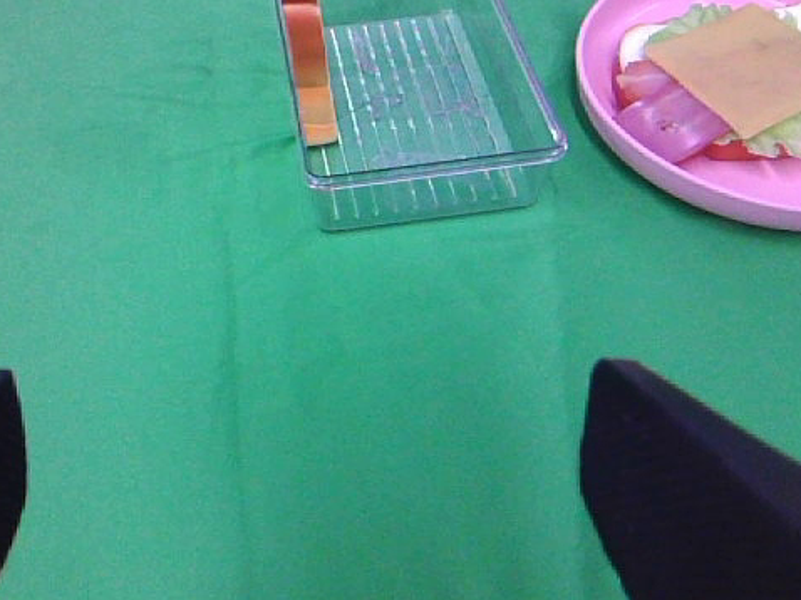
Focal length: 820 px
Operator: If this photo were flipped left-to-right, on which side would the cheese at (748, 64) appear, left or right?
Robot: left
Operator: Which of the image's two halves, right or left, should you print if you want the cheese out of the print?
Robot: left
Operator: To get rid of the part of the plate at (790, 195) with a single half-width crop, which side should I cut away, left or right?
Robot: right
